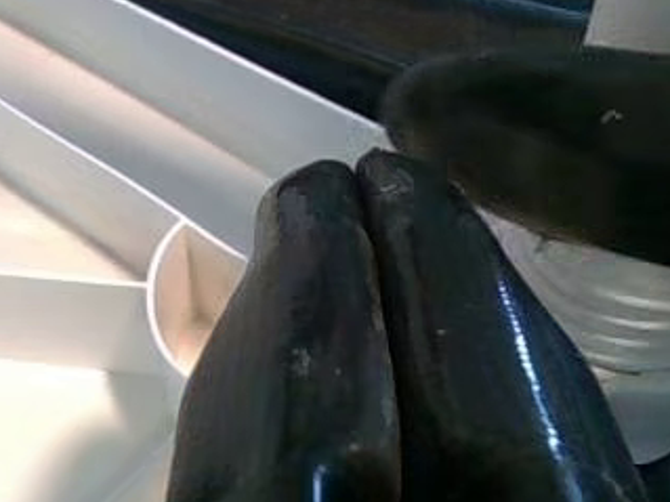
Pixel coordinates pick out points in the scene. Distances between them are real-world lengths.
Straight-line distance, the spot at (47, 351) to the spot at (124, 112): 8 cm.
The camera sees the spot at (204, 135) at a depth of 21 cm.
Of the spot at (412, 330) and the spot at (64, 101), the camera is closer to the spot at (412, 330).
The distance from the camera to the spot at (124, 112) is 22 cm.
The nearer to the camera, of the spot at (47, 351) and the spot at (106, 122), is the spot at (47, 351).
The z-distance from the camera to the spot at (116, 465) is 15 cm.
